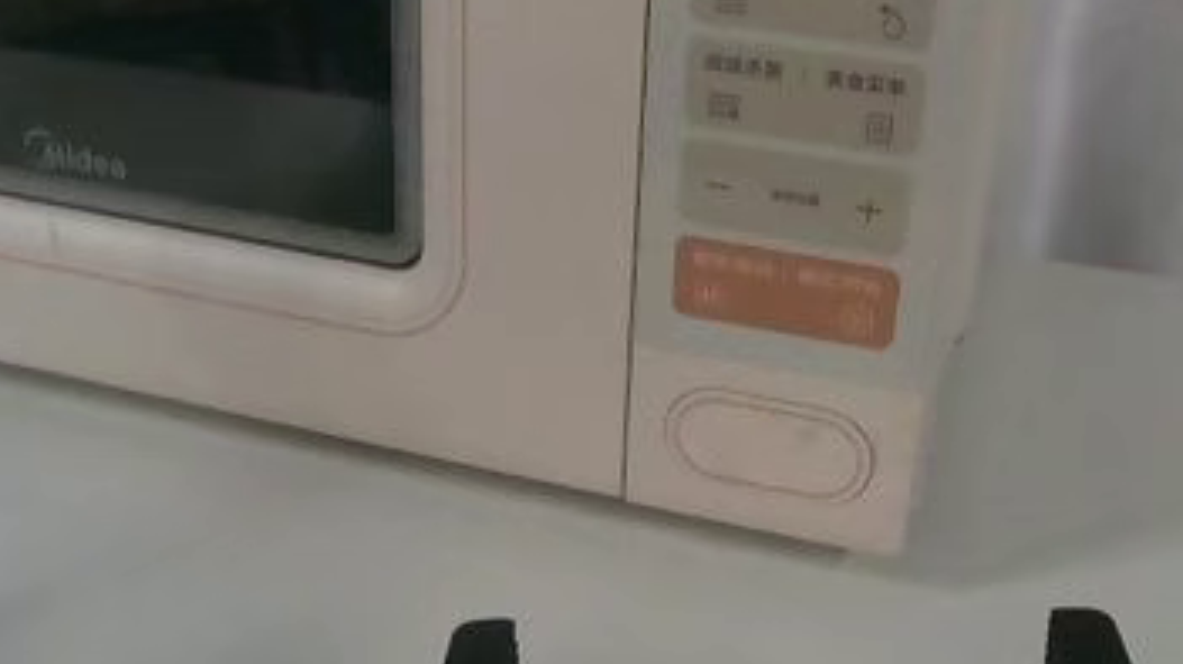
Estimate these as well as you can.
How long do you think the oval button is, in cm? approx. 5.8cm
